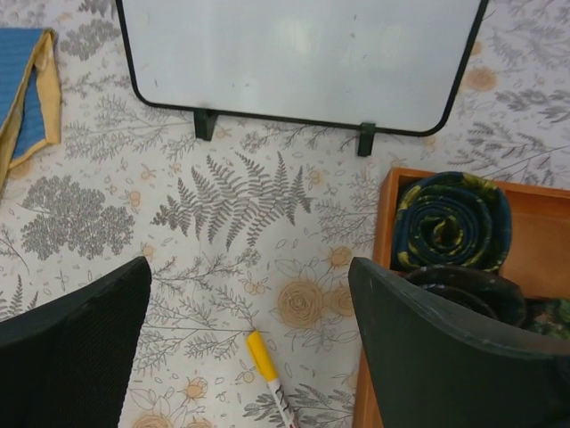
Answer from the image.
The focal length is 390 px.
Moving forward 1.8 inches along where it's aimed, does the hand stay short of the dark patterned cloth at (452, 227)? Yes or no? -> Yes
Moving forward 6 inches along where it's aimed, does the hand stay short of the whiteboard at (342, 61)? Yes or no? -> Yes
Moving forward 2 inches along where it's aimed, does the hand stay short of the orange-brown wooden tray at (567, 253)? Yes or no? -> Yes
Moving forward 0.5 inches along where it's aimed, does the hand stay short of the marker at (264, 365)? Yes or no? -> Yes
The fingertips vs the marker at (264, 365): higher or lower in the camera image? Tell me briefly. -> In the camera image, the fingertips appear higher than the marker at (264, 365).
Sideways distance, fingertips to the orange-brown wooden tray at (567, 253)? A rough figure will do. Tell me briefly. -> Around 11 inches to the right.
